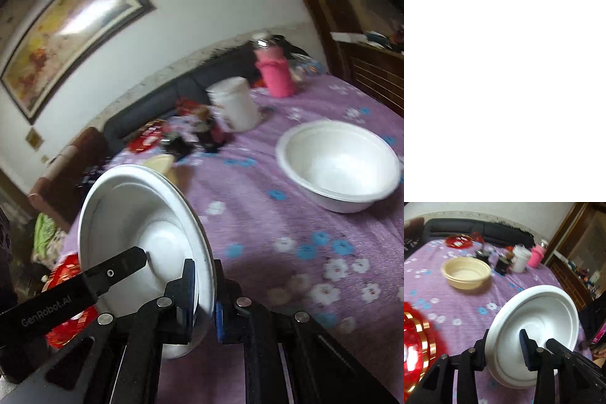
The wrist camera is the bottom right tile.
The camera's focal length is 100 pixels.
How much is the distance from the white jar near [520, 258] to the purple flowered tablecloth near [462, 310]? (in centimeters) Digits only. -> 30.5
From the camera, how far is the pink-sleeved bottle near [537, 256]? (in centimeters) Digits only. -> 48.2
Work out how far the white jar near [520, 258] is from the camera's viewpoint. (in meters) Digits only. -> 0.366
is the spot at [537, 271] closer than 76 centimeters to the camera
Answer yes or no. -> yes
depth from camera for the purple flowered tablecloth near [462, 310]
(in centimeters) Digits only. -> 21.4
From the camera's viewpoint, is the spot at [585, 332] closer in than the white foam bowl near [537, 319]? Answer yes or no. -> no
